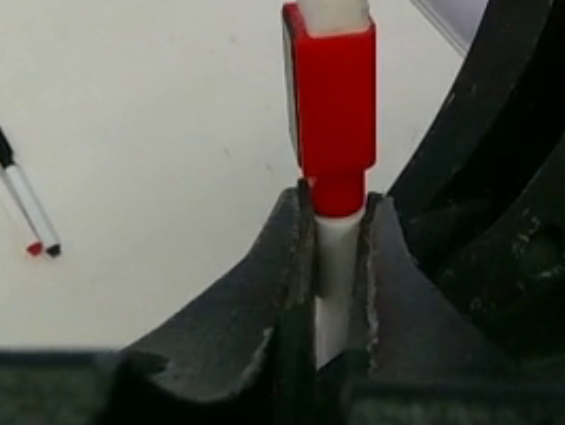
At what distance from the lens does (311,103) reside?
119 mm

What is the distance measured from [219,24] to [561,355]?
62.7 cm

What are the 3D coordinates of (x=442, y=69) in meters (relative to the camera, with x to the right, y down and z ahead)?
(0.159, -0.142, 0.805)

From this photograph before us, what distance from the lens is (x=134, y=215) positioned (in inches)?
24.31

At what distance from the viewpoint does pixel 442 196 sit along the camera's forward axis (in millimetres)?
155

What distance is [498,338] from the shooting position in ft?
0.47

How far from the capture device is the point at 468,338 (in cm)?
8.5

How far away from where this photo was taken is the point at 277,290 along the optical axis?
100 mm

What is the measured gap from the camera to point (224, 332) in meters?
0.09

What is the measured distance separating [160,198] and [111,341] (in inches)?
4.50

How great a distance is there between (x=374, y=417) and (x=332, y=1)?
86mm

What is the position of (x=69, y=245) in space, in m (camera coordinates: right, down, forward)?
(-0.143, 0.021, 0.591)

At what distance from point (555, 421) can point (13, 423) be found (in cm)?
2.1

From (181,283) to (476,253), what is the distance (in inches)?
18.61

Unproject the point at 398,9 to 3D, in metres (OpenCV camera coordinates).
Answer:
(0.118, -0.207, 0.828)

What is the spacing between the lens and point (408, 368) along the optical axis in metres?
0.08

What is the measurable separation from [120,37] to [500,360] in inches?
25.71

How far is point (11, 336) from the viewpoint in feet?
1.80
